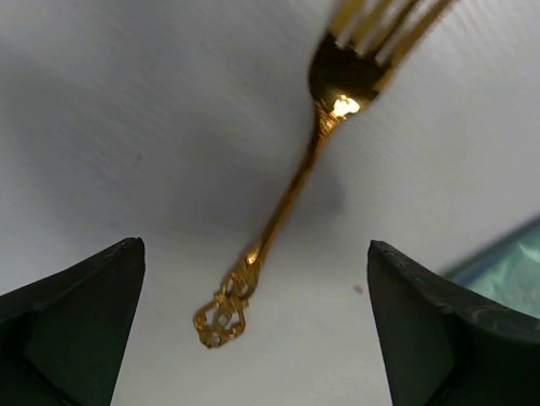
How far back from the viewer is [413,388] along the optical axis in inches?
3.99

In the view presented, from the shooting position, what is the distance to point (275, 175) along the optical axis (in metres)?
0.157

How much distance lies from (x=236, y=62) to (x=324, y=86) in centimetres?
2.9

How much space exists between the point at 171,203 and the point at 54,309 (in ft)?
0.259

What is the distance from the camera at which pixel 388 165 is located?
0.506ft

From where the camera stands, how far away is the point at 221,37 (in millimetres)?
127

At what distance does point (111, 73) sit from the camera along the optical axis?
134 mm

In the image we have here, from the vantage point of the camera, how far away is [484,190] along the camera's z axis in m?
0.161

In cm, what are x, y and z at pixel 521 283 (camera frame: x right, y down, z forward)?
(11.0, 3.5, 18.5)

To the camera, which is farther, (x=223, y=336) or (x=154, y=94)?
(x=223, y=336)

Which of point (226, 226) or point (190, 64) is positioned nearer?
point (190, 64)

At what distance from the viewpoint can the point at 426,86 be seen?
136 mm

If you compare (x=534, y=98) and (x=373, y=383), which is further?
(x=373, y=383)

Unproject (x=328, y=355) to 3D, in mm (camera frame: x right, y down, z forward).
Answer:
(31, 82, 227)

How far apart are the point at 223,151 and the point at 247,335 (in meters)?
0.107

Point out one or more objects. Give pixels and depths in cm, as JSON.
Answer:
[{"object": "fork", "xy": [299, 171], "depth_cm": 15.6}]

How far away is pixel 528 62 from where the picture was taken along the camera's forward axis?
0.131 meters
